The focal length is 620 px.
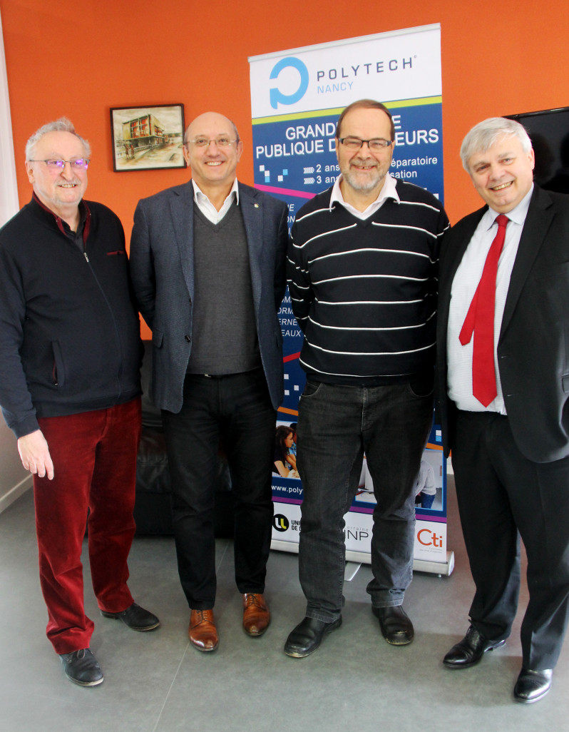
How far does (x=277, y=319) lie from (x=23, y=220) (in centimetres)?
94

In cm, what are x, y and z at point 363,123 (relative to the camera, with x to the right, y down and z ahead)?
(26, -81, 208)

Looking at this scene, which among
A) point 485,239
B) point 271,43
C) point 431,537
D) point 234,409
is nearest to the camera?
point 485,239

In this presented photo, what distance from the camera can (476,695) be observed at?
207 centimetres

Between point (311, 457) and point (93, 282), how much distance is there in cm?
98

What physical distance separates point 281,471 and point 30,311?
1.48 meters

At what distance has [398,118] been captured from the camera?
8.51 ft

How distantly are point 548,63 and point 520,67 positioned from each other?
15 centimetres

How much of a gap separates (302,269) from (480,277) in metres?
0.65

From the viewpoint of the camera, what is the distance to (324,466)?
7.45ft

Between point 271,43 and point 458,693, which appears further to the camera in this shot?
point 271,43

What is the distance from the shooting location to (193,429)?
2299 mm

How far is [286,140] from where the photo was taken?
9.09ft

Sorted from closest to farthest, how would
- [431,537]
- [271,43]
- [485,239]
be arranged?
[485,239]
[431,537]
[271,43]

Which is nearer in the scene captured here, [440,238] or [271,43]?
[440,238]

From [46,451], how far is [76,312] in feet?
1.53

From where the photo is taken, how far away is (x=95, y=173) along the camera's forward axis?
4.27 m

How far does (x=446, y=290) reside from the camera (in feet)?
6.54

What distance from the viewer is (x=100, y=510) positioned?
2.40 meters

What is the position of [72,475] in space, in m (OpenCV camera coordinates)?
(-0.73, 0.37, 2.14)

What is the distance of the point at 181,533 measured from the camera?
2.36 meters

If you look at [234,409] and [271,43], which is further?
[271,43]

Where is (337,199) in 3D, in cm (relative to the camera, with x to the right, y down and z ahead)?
(18, -57, 214)
